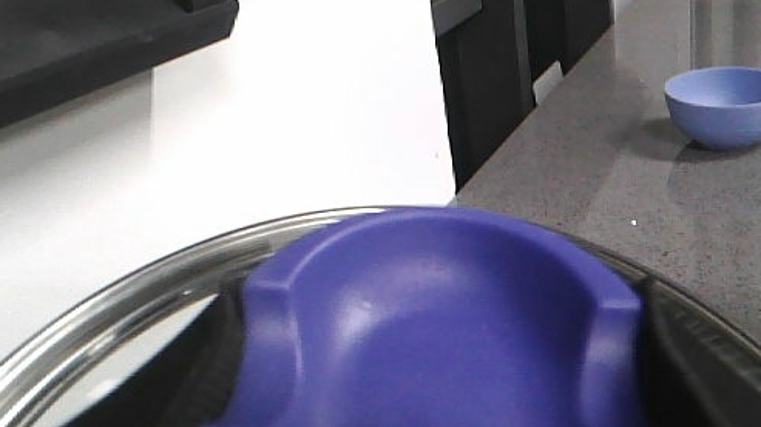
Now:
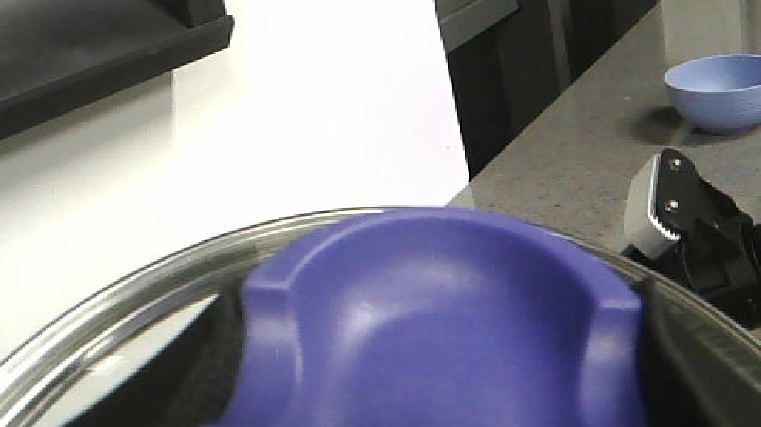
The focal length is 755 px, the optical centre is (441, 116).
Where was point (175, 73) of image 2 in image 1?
[157, 65]
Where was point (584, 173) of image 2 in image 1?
[582, 189]
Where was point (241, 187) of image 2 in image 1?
[227, 202]
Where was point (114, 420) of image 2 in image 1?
on the gripper
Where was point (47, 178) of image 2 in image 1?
out of view
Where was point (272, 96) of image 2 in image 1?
[263, 96]
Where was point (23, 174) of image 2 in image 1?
out of view
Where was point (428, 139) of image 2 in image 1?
[419, 148]
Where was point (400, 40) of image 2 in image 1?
[396, 37]
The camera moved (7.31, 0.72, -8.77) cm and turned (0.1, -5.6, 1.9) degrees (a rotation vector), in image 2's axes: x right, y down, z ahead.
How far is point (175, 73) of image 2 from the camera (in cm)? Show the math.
Same point in image 1: (157, 65)
Lens distortion: small
With the camera's turn undone = (157, 65) rotated by (-0.1, 5.6, -1.9) degrees = (237, 76)
Disparity in x = 237 − 175 = 62 px
Pixels from centre = 237 − 441 = -204 px
Depth = (focal length × move right − pixels from centre × move ahead) / disparity = (755 × 7.31 − (-204) × (-8.77)) / 62 = (5519.05 − 1789.08) / 62 = 3729.97 / 62 = 60.2 cm
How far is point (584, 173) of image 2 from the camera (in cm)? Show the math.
Same point in image 1: (582, 189)
Lens distortion: small
With the camera's turn undone = (582, 189) rotated by (-0.1, 5.6, -1.9) degrees = (663, 186)
Disparity in x = 663 − 584 = 79 px
Pixels from centre = 663 − 441 = 222 px
Depth = (focal length × move right − pixels from centre × move ahead) / disparity = (755 × 7.31 − 222 × (-8.77)) / 79 = (5519.05 − (-1946.94)) / 79 = 7465.99 / 79 = 94.5 cm
